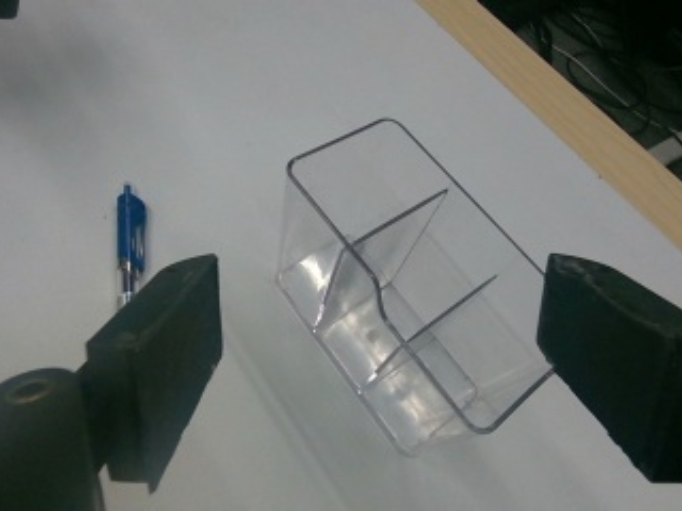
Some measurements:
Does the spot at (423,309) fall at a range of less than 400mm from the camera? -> yes
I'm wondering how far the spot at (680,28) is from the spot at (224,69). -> ~1636mm
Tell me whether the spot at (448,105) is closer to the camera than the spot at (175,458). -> no
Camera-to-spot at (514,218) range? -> I'd estimate 330mm.
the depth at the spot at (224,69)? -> The depth is 356mm.
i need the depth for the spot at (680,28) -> Estimated at 1408mm.
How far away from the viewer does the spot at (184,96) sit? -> Estimated at 335mm.
